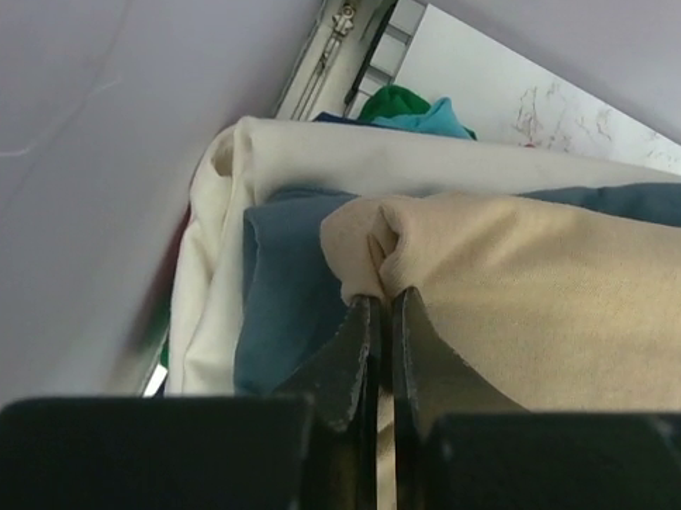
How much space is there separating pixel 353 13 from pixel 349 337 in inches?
10.13

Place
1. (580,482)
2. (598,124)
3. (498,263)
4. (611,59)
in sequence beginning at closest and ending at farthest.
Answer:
(580,482) → (498,263) → (611,59) → (598,124)

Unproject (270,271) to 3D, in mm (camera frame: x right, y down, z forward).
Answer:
(-20, 5, 166)

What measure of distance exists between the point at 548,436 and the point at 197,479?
0.020 metres

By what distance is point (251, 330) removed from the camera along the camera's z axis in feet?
0.547

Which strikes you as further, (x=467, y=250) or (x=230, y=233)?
(x=230, y=233)

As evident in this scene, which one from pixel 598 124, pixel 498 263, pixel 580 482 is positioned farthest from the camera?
pixel 598 124

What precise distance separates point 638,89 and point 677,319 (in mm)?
207

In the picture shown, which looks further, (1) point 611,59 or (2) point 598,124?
(2) point 598,124

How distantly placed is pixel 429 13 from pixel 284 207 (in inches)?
8.14

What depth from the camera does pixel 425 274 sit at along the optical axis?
0.146 metres

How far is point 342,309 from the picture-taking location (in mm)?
164

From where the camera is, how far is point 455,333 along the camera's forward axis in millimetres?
152

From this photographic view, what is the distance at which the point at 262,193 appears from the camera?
17.9 centimetres

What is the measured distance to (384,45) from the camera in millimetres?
314

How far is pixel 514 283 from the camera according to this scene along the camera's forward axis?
15.6 cm

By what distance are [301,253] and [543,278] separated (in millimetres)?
72

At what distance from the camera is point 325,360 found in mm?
94

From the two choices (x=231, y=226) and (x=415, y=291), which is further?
(x=231, y=226)

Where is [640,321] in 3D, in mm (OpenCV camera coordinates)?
(93, 21, 163)

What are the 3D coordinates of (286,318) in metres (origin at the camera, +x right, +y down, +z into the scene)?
(-0.016, 0.018, 0.166)

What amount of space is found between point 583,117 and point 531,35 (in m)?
0.064

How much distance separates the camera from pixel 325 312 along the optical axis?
165 millimetres
